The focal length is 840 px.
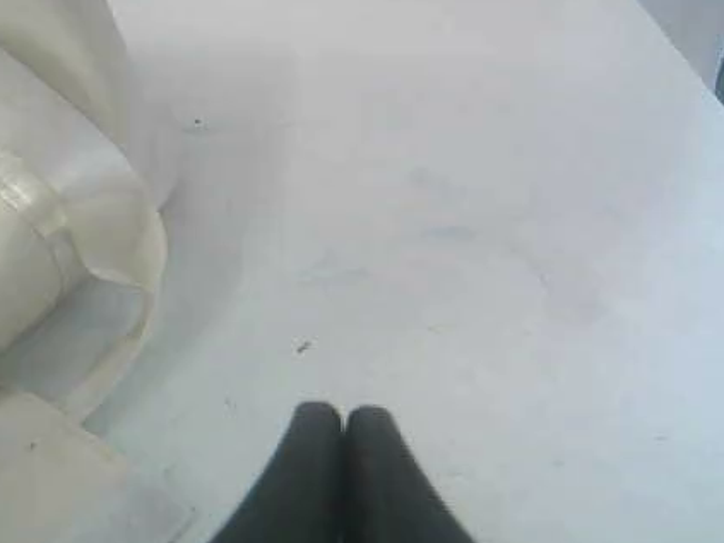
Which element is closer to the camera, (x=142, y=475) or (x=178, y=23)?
(x=142, y=475)

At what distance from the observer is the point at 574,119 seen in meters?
0.50

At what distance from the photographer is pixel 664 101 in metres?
0.52

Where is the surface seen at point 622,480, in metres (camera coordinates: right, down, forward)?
(0.090, 0.072, 0.299)

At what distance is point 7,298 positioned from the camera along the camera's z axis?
11.60 inches

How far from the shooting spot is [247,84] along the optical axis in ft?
1.71

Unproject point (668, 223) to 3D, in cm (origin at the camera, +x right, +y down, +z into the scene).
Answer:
(15.0, -2.4, 41.9)

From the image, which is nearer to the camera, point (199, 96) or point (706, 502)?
point (706, 502)

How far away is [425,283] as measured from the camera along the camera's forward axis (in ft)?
1.24

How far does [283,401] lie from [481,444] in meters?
0.07

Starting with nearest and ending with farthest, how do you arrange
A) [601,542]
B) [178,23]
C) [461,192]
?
[601,542]
[461,192]
[178,23]

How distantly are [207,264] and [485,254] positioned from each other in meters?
0.13

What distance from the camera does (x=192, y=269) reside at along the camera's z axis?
1.238ft

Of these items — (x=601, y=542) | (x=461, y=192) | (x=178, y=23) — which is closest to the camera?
(x=601, y=542)

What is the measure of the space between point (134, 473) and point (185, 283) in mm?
105

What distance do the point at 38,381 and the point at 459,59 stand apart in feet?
1.18

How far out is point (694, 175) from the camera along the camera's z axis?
1.495 feet

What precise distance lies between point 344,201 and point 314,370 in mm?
120

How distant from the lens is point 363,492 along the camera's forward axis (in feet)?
0.30

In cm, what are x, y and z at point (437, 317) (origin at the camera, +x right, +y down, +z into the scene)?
(3.2, 2.0, 36.0)

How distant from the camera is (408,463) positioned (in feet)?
0.33

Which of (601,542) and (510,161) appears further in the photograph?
(510,161)

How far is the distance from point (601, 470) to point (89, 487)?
17.4cm
